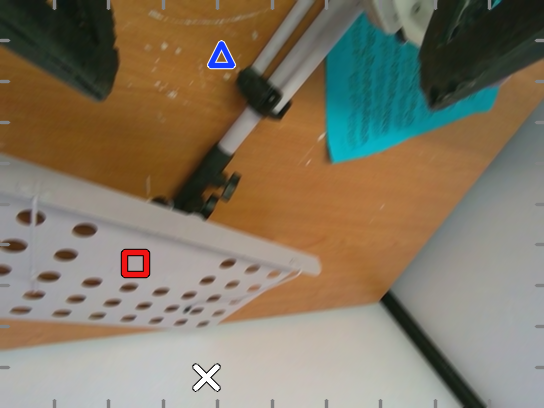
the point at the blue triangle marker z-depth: 12.3 inches
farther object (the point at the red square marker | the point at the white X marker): the point at the white X marker
